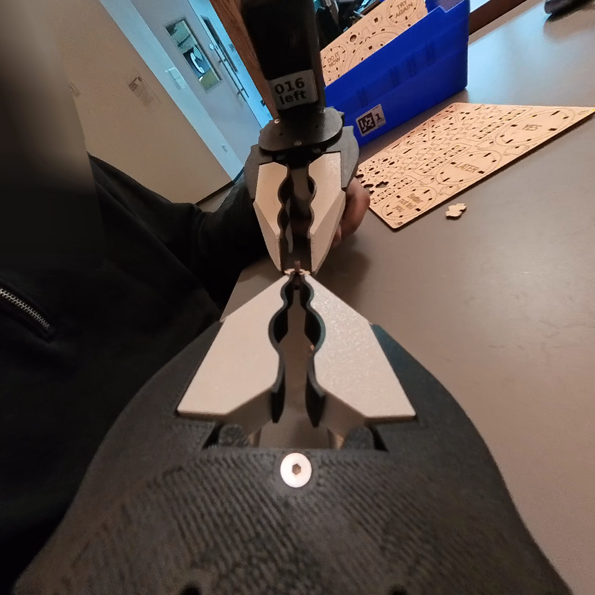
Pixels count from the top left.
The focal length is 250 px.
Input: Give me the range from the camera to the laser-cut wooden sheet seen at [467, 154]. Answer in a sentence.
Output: In this image, the depth of the laser-cut wooden sheet seen at [467, 154] is roughly 0.260 m.
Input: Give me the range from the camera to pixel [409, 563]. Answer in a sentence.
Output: In this image, the depth of pixel [409, 563] is roughly 0.039 m.
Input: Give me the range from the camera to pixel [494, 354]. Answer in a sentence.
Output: In this image, the depth of pixel [494, 354] is roughly 0.140 m.
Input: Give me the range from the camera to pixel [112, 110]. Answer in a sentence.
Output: In this image, the depth of pixel [112, 110] is roughly 3.414 m.
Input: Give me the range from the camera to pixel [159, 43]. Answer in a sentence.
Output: In this image, the depth of pixel [159, 43] is roughly 3.341 m.
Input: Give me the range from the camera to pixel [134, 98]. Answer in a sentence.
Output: In this image, the depth of pixel [134, 98] is roughly 3.350 m.
